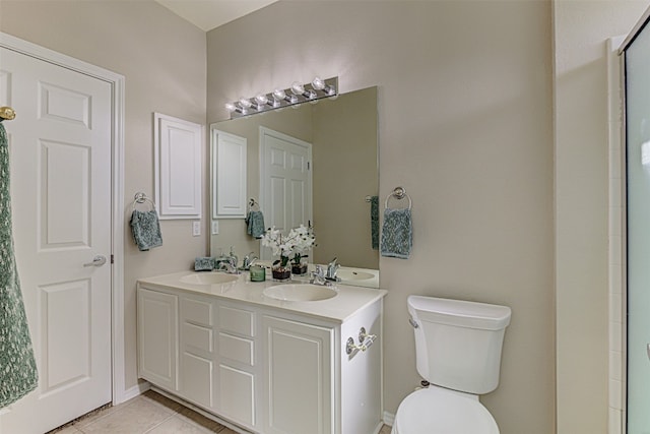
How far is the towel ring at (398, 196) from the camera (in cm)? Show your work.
Opposite edges: (384, 202), (412, 202)
True span ≈ 16.2 cm
Span in pixels = 412 − 384 = 28 px
Focal length ≈ 310 px
Depth = focal length × true span ÷ span in pixels = 310 × 16.2 ÷ 28 = 179.4 cm
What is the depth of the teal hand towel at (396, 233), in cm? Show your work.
Opposite edges: (397, 208), (396, 258)
True span ≈ 27.3 cm
Span in pixels = √((397 − 396)² + (258 − 208)²) = 50 px
Depth = focal length × true span ÷ span in pixels = 310 × 27.3 ÷ 50 = 169.3 cm
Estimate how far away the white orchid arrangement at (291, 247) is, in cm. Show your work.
Opposite edges: (261, 244), (315, 244)
True span ≈ 36.4 cm
Span in pixels = 315 − 261 = 54 px
Depth = focal length × true span ÷ span in pixels = 310 × 36.4 ÷ 54 = 209.0 cm
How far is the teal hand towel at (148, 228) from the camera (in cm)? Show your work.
Opposite edges: (146, 211), (146, 251)
True span ≈ 27.2 cm
Span in pixels = 251 − 211 = 40 px
Depth = focal length × true span ÷ span in pixels = 310 × 27.2 ÷ 40 = 210.8 cm
